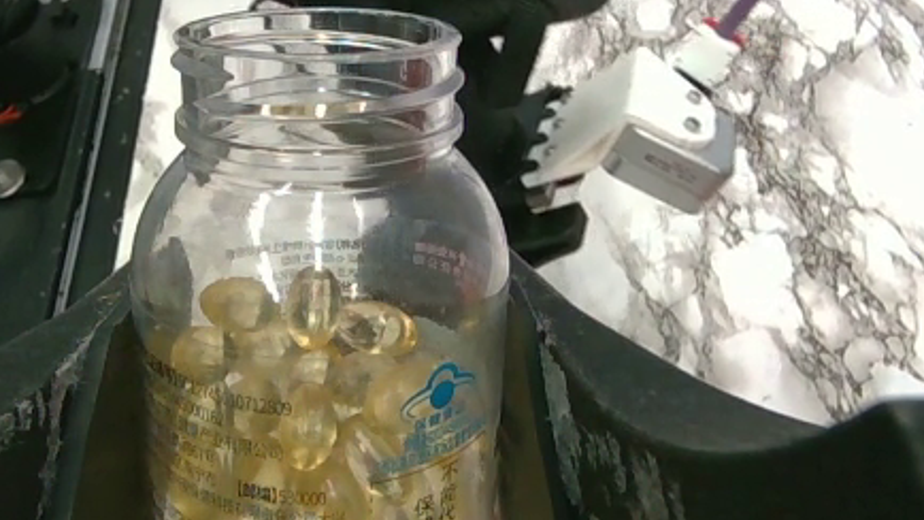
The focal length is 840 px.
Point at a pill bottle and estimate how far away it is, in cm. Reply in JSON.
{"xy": [322, 254], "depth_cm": 9.2}
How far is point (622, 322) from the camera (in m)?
0.43
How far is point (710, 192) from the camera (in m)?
0.30
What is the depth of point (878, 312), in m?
0.42
